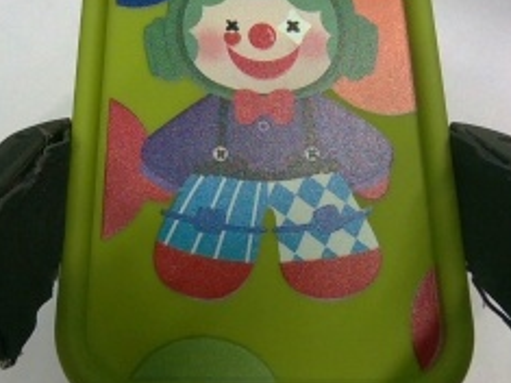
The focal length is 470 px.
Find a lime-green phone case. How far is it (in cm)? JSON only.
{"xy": [266, 275], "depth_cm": 8.2}
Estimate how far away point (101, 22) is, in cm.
9.2
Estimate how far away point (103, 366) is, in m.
0.077
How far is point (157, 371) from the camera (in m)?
0.077
